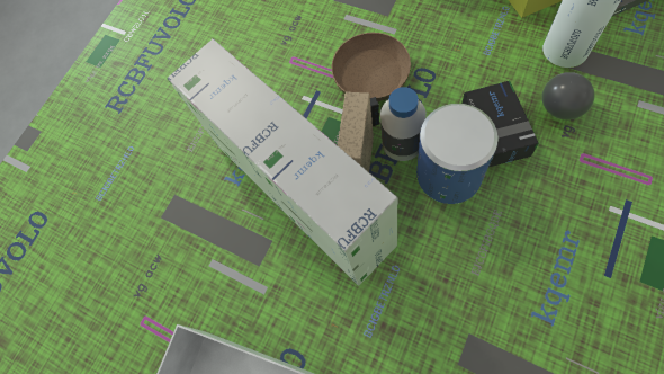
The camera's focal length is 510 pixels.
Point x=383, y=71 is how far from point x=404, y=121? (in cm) 15
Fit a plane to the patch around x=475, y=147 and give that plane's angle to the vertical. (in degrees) 90
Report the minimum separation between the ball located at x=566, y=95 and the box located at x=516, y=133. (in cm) 3
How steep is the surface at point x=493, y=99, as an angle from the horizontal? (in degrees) 0
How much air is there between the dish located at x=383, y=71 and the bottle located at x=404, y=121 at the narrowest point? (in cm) 3
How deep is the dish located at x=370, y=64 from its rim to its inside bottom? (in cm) 2
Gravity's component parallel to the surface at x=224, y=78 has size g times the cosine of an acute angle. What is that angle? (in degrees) 90
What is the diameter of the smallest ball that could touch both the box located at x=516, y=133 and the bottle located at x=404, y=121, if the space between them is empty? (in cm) 6
